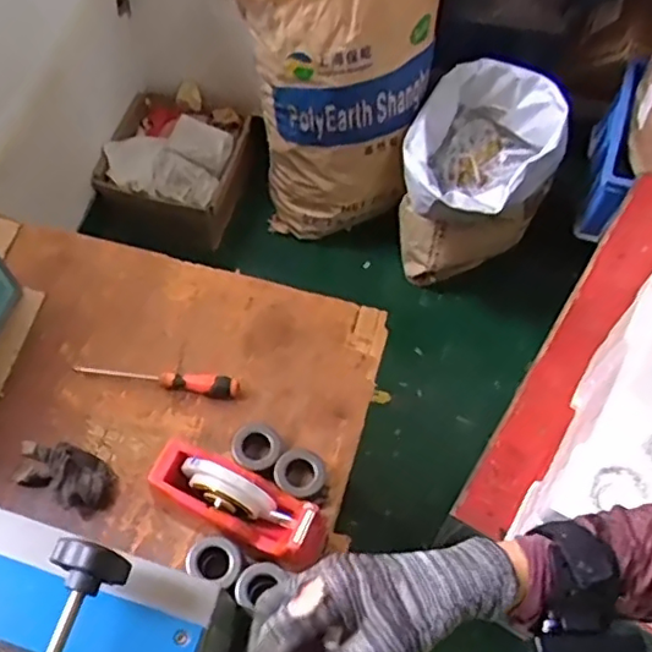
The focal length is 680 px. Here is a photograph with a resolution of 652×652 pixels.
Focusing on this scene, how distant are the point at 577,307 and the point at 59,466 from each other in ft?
2.234

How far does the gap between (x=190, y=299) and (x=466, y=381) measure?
890 mm

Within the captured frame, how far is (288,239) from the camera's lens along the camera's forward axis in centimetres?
175.7

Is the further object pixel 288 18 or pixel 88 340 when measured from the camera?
pixel 288 18

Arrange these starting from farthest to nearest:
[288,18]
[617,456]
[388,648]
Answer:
[288,18] > [617,456] > [388,648]

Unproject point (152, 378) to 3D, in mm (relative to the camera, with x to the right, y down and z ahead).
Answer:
(-229, 70, 872)

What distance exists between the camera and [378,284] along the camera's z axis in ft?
5.558

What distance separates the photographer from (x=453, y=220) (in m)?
1.520

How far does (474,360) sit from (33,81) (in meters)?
1.146

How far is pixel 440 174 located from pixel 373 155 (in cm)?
18.0

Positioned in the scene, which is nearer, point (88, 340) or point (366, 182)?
point (88, 340)

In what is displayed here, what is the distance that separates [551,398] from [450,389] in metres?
0.756

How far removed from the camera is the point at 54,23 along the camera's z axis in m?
1.433

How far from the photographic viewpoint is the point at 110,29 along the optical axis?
1.572 meters

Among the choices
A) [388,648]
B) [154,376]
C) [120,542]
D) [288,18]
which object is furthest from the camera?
[288,18]

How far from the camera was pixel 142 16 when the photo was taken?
1582mm

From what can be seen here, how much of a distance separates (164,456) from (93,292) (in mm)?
323

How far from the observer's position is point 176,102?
1.737 meters

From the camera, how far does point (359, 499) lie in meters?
1.485

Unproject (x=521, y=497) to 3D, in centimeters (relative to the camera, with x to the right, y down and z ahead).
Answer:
(22.1, 19.7, 77.7)

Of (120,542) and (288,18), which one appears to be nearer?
(120,542)

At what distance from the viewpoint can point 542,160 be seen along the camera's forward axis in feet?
4.788

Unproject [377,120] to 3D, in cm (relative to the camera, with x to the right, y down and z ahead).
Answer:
(9.9, -41.5, 147.4)
